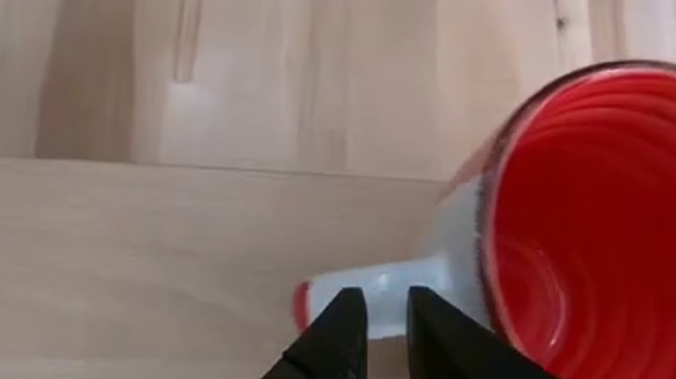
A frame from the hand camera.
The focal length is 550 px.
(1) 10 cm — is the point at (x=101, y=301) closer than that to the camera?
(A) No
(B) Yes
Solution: A
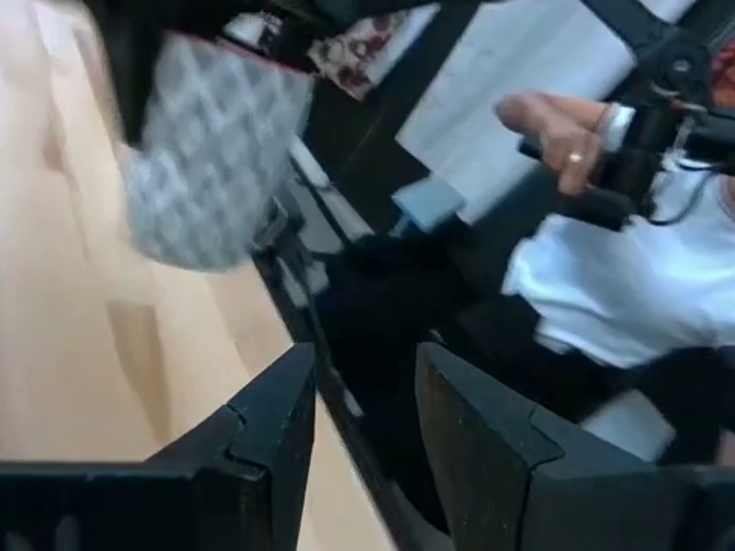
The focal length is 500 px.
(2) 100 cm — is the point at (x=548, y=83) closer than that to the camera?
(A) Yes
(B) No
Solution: B
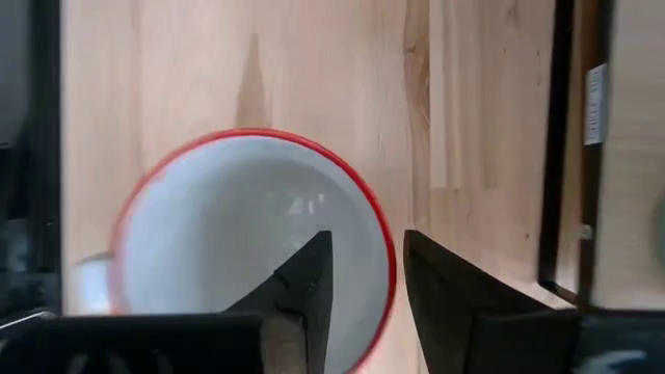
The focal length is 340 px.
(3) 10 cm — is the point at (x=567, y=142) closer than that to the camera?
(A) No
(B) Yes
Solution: A
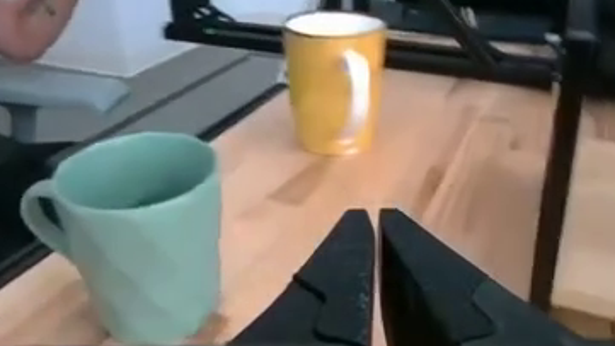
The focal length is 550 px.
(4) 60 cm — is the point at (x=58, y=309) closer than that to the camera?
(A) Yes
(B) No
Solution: A
